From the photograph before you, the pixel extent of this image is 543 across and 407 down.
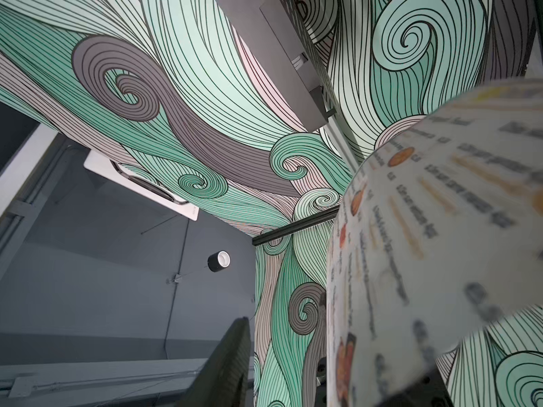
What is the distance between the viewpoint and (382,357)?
0.250ft

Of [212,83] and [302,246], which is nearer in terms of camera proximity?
[212,83]

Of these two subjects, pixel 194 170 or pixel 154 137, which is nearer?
pixel 154 137

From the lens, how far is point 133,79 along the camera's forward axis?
50.7 cm

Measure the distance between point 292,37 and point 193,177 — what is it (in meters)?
0.578

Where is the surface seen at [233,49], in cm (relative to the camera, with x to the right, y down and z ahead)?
(-7.1, -27.4, 43.8)

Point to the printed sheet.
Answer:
[450,229]

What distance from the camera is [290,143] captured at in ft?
2.062

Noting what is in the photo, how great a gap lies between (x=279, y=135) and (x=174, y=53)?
0.911 feet

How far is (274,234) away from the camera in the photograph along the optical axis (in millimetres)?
1026

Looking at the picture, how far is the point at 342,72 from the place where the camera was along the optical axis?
46.5 centimetres

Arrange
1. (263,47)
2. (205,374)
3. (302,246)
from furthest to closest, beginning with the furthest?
1. (302,246)
2. (263,47)
3. (205,374)

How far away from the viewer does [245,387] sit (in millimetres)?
94

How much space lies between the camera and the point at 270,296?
3.172 feet

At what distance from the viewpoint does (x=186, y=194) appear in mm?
852

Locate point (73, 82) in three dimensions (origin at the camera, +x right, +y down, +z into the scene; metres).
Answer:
(-0.425, -0.243, 0.522)

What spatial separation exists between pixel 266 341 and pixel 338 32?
3.141 ft

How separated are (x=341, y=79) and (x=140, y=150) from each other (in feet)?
1.890
